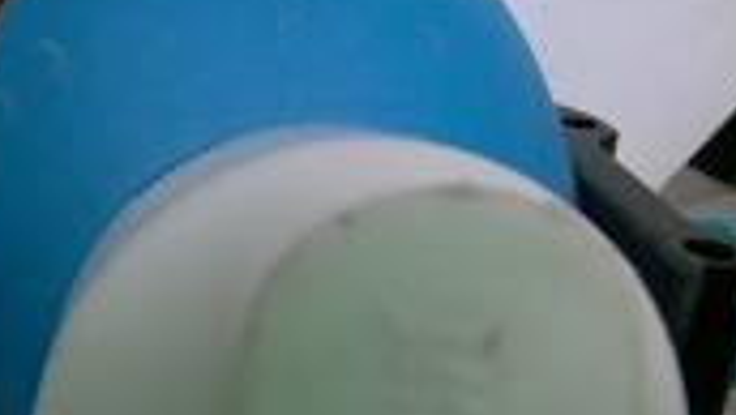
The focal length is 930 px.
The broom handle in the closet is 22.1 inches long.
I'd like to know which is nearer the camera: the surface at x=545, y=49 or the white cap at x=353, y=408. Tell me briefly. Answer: The white cap at x=353, y=408.
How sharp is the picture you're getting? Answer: It is quite blurry, especially the top of the object nearest the camera.
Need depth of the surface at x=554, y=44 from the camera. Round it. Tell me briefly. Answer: I'd say 47cm.
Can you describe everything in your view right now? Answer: A round white cap with ridged sides fills the lower part of the view, with a pale green patch on its top, and a rounded blue object that looks like a bottle is behind it. To the right there is a black part with round holes, in front of a pale surface. A bit of teal and some dark areas show at the right edge.
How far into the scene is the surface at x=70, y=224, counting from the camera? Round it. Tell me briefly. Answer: That's 8cm.
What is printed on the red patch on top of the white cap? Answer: The patch is pale green, and any markings are too blurry to read.
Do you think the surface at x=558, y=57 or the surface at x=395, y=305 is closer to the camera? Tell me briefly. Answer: The surface at x=395, y=305 is closest.
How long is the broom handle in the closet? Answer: 22.1 inches
